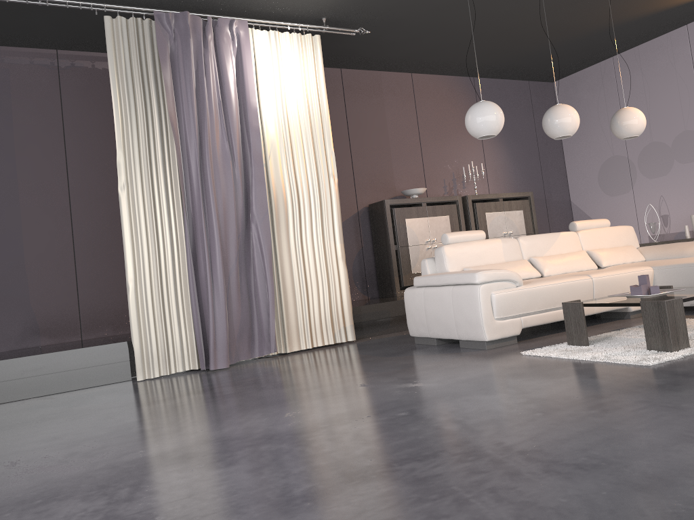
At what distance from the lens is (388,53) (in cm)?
670

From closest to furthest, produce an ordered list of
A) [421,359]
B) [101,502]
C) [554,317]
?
[101,502] < [421,359] < [554,317]

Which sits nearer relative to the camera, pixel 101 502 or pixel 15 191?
pixel 101 502

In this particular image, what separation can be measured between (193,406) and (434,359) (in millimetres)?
1554

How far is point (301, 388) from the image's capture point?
3443 mm

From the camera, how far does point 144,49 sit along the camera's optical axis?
4.80m

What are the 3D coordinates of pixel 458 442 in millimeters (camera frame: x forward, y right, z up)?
(2076, 386, -734)

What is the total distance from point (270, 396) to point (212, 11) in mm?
3463

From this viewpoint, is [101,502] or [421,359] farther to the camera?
[421,359]

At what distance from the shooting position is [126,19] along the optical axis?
4771mm

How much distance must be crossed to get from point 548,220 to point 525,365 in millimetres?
5387

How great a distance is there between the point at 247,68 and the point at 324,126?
889mm

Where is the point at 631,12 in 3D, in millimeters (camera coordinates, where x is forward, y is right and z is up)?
(6344, 3012, 2304)

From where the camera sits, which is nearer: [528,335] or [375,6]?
[528,335]

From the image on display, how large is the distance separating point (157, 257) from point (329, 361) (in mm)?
1562

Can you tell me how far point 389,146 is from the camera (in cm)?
721

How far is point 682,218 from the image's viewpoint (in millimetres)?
7117

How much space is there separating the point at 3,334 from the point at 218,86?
281 cm

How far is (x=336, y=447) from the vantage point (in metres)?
2.18

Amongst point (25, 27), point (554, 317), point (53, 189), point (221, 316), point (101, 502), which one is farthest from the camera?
point (53, 189)

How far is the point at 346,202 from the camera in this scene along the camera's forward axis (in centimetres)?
684

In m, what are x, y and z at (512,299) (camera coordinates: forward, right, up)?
(4.12, 1.13, -0.48)

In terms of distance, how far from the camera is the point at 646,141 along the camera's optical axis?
746 cm
